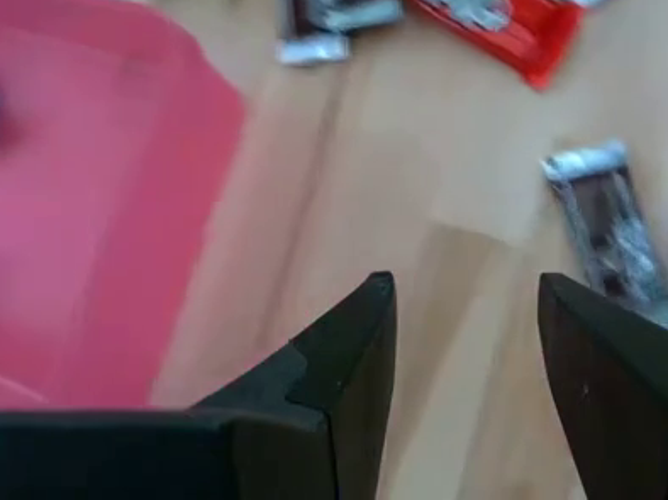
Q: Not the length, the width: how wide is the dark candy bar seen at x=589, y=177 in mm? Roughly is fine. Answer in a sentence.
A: It's about 27 mm across.
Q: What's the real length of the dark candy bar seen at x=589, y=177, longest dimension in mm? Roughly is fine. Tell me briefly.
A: 62 mm.
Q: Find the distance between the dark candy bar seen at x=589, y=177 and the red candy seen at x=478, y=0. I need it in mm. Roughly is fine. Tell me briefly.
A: Close to 87 mm.
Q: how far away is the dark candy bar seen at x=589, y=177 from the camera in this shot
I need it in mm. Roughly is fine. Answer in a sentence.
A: It's roughly 219 mm from the lens.
